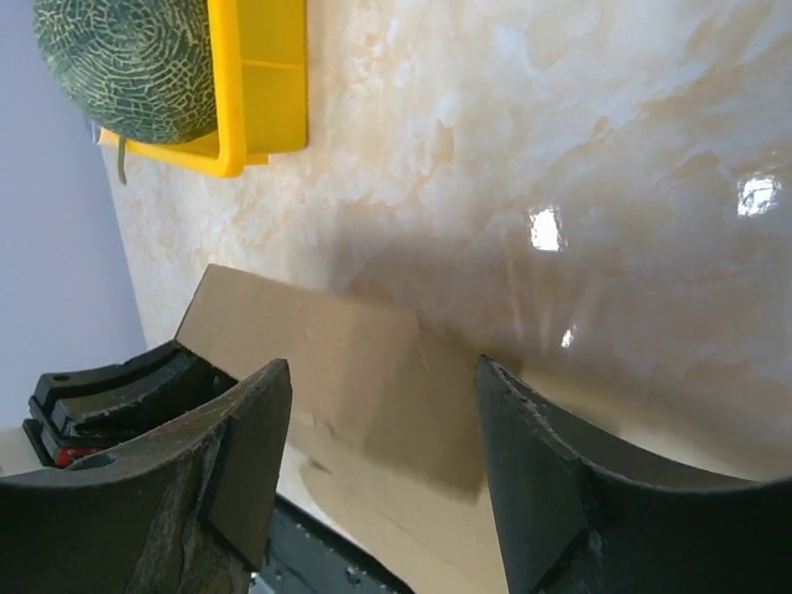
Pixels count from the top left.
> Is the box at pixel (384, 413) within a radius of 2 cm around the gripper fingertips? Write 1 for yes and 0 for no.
0
